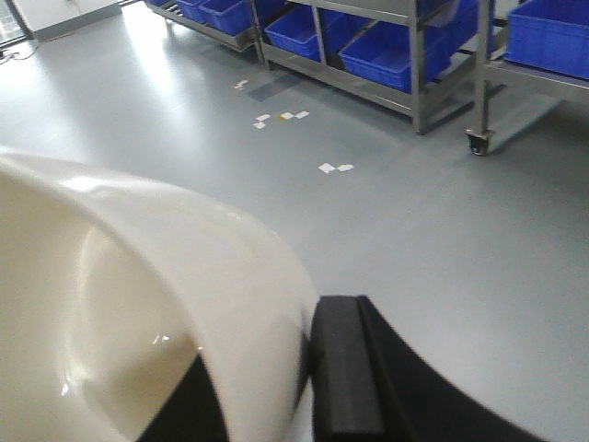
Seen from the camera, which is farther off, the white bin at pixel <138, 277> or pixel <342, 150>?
pixel <342, 150>

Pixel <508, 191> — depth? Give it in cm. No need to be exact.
156 cm

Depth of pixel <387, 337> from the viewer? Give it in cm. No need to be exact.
10 cm

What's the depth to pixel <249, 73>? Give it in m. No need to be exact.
2.81 m

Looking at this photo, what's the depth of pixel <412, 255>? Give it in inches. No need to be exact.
56 in

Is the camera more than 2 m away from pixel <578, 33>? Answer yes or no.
no

